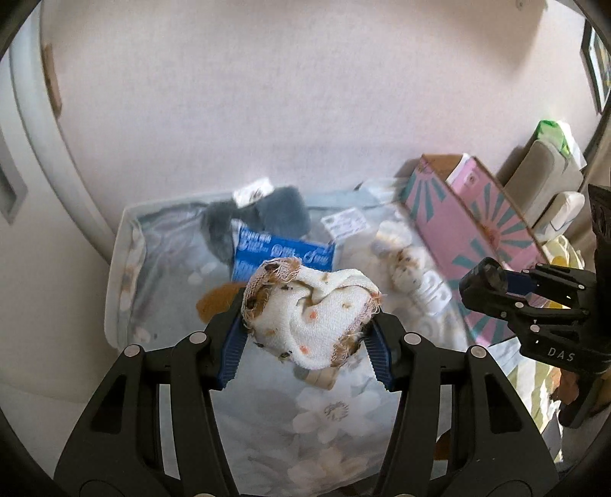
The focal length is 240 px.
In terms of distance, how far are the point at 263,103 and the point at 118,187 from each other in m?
0.24

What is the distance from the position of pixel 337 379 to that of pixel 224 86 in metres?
0.36

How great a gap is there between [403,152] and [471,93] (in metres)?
0.18

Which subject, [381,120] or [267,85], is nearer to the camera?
[267,85]

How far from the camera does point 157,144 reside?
235 millimetres

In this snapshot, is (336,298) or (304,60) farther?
(304,60)

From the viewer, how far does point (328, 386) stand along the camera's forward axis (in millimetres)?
229

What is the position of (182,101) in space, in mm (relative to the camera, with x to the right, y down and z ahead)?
(-136, -160, 204)

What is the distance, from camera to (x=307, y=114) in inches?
10.17

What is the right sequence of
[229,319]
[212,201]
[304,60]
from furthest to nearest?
[212,201] > [304,60] > [229,319]

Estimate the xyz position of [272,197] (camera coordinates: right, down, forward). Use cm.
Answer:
(-3.8, -5.9, 28.6)

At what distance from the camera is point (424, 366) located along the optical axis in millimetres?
63

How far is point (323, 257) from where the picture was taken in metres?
0.28

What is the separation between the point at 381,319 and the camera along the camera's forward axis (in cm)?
9.5

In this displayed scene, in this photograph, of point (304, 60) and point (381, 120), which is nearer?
point (304, 60)

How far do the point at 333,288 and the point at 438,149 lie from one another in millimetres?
397

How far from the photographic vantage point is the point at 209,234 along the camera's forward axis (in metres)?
0.33

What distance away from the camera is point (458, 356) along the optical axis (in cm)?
6.8

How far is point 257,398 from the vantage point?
225 mm

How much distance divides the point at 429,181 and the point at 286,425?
0.42 metres

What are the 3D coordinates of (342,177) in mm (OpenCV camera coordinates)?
(62, -106, 359)

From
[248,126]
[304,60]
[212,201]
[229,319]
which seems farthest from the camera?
[212,201]

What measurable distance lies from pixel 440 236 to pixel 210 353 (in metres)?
0.38
